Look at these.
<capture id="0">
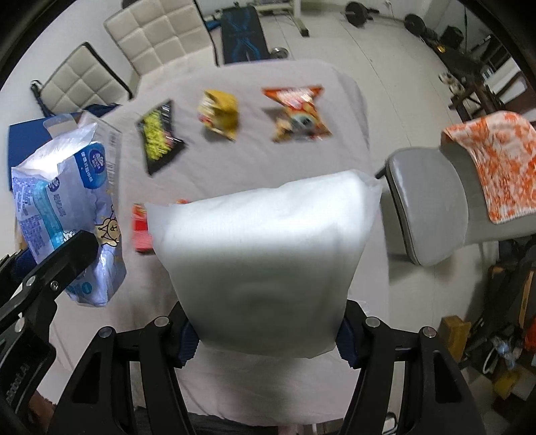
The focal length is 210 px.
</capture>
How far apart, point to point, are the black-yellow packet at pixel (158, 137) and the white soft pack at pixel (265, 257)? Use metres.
0.325
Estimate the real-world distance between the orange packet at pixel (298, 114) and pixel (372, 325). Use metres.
0.256
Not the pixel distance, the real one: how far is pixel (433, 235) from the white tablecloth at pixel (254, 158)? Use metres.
0.640
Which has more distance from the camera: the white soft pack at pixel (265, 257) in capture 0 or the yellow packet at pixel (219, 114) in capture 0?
yellow packet
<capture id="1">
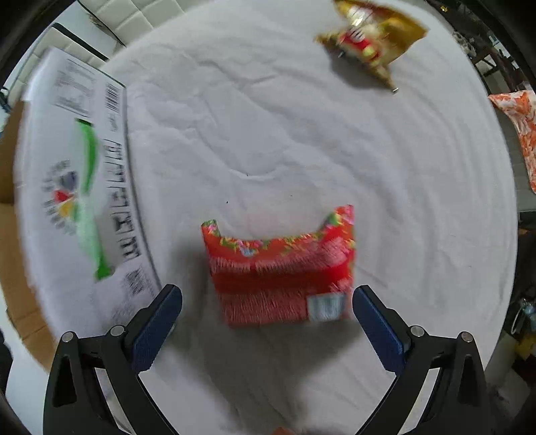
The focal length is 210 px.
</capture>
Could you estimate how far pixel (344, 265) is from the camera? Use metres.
0.119
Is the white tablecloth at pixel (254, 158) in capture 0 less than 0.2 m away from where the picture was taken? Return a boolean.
false
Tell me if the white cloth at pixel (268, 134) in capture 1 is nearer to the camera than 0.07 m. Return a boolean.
false
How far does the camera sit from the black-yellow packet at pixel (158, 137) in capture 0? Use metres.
0.287
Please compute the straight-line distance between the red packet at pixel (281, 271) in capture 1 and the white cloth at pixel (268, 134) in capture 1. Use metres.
0.094
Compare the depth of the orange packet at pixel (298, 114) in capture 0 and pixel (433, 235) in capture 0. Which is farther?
pixel (433, 235) in capture 0
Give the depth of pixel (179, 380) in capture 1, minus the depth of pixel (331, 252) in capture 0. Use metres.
0.102
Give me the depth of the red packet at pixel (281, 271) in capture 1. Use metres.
0.120
